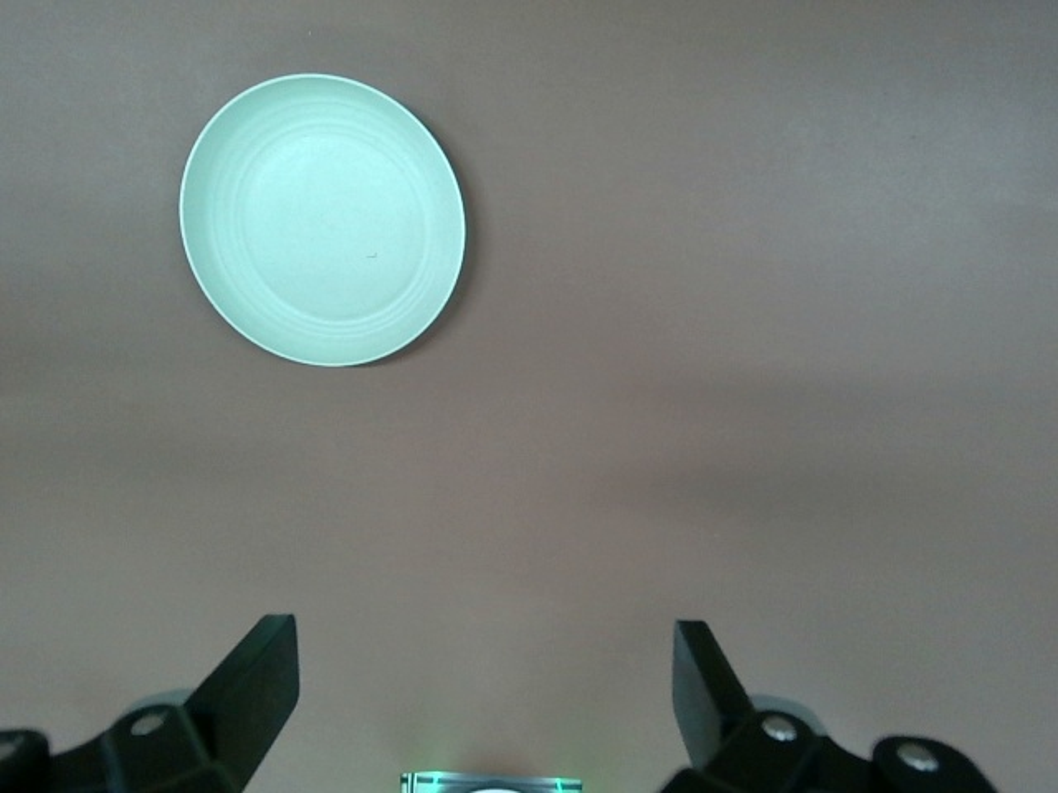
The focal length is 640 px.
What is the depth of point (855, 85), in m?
0.501
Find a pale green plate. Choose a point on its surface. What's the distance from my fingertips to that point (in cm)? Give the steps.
Where the fingertips would meet: pixel (491, 631), depth ≈ 16.4 cm
Pale green plate: pixel (324, 223), depth ≈ 52.6 cm
Forward = object depth - fingertip depth = 52.6 - 16.4 = 36.2 cm
Right of the fingertips ≈ -16.1 cm
Down from the fingertips ≈ -20.4 cm
Total distance = √(forward² + right² + down²) = √(36.2² + (-16.1)² + (-20.4)²) = 44.6 cm
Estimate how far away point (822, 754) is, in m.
0.101
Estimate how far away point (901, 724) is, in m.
0.624
